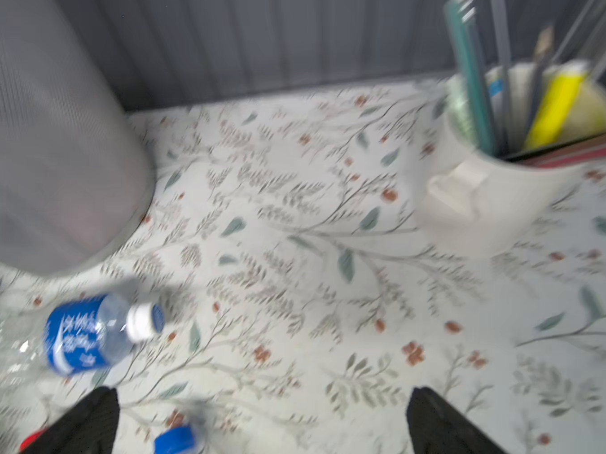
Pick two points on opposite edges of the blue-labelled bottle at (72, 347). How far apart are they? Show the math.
Physical size ≈ 5.8 cm
Edges: (65, 303), (76, 373)
Size in the image = sqrt((76 - 65)^2 + (373 - 303)^2) = 71 px
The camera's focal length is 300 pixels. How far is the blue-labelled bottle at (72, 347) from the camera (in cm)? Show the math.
Distance from the camera = focal length * physical size / size in the image = 300 * 5.8 / 71 = 24.5 cm
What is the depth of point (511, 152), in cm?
24.2
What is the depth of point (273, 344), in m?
0.275
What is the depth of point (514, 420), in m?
0.216
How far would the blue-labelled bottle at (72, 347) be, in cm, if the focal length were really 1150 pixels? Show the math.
Distance from the camera = focal length * physical size / size in the image = 1150 * 5.8 / 71 = 93.9 cm
